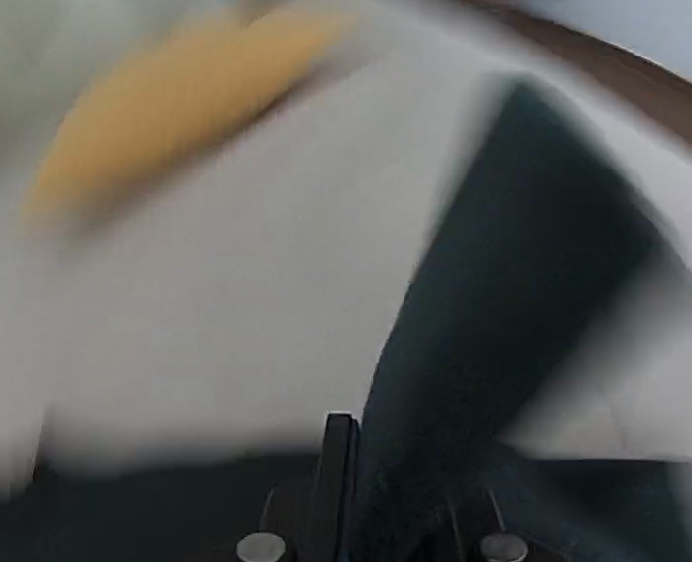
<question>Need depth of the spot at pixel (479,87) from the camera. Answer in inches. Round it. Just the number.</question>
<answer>19</answer>
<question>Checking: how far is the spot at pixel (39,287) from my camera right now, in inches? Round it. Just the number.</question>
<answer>24</answer>
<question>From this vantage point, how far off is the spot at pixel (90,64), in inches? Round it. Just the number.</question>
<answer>80</answer>
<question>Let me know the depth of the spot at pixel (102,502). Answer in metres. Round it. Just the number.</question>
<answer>0.32</answer>
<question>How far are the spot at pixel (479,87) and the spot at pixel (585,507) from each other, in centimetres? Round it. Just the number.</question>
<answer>39</answer>
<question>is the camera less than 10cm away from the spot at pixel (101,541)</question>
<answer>No</answer>
